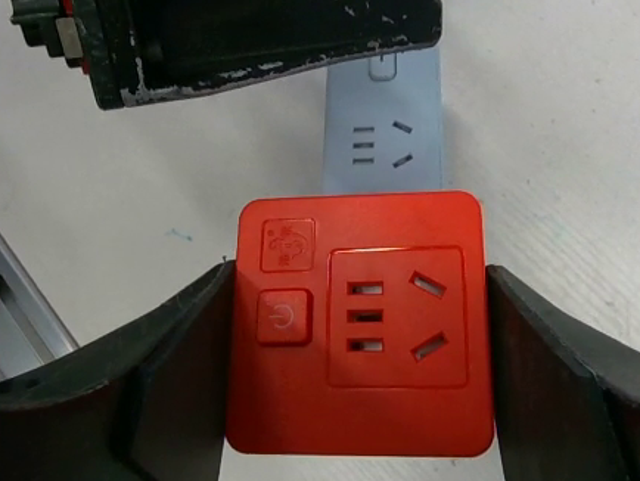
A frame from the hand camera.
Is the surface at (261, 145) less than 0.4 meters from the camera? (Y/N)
Y

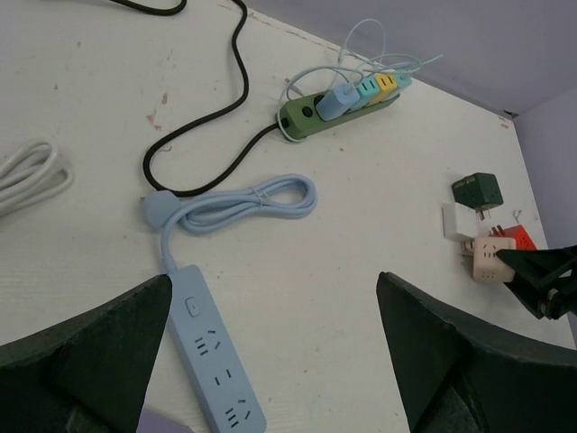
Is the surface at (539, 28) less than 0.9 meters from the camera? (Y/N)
Y

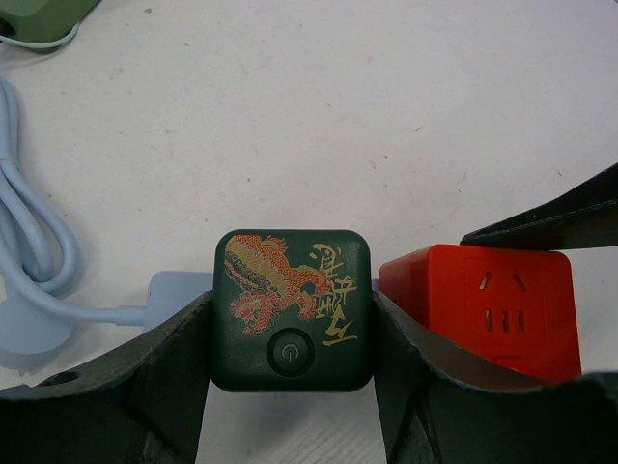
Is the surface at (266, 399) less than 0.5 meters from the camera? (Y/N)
Y

